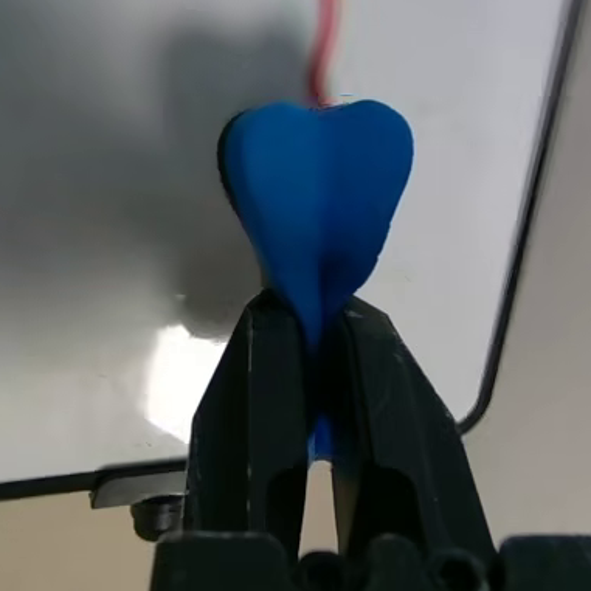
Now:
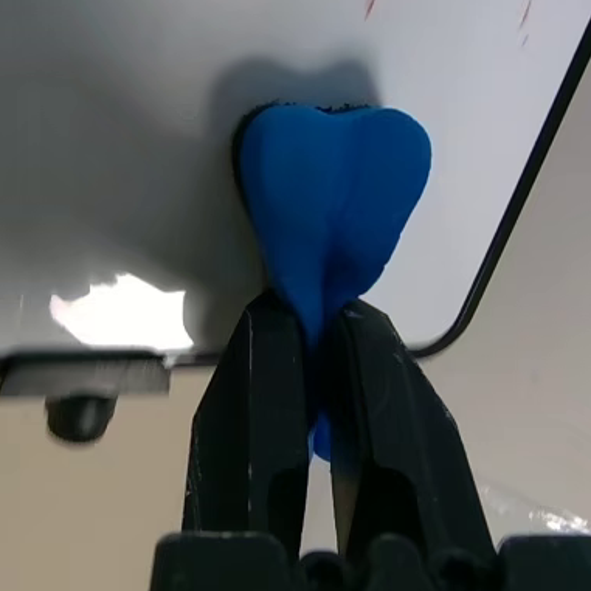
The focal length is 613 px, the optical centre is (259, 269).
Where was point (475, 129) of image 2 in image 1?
[453, 246]
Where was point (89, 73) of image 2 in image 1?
[133, 260]
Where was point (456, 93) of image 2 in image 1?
[429, 222]
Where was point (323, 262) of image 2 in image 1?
moved
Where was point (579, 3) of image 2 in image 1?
[522, 135]
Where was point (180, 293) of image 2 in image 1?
hidden
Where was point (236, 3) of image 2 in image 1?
hidden
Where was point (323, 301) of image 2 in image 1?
on the gripper
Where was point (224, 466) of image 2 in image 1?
on the gripper
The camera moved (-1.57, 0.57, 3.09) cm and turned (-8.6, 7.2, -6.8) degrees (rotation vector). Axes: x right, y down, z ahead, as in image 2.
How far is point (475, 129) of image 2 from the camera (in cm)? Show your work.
In image 1: (453, 246)
Lens distortion: small
Without the rotation = (453, 246) rotated by (8.6, -7.2, 6.8) degrees = (380, 173)
Parallax in x = 380 - 475 = -95 px
Pixels from centre = 380 - 259 = 121 px
Depth = (focal length * move right - pixels from centre * move ahead) / parallax = (613 * (-1.57) - 121 * 3.09) / (-95) = (-962.41 - 373.89) / (-95) = -1336.3 / (-95) = 14.1 cm
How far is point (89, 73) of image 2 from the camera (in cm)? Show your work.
In image 1: (133, 260)
Lens distortion: small
Without the rotation = (133, 260) rotated by (8.6, -7.2, 6.8) degrees = (55, 145)
Parallax in y = 145 - 73 = 72 px
Pixels from centre = 145 - 269 = -124 px
Depth = (focal length * move down - pixels from centre * move ahead) / parallax = (613 * 0.57 - (-124) * 3.09) / 72 = (349.41 - (-383.16)) / 72 = 732.57 / 72 = 10.2 cm
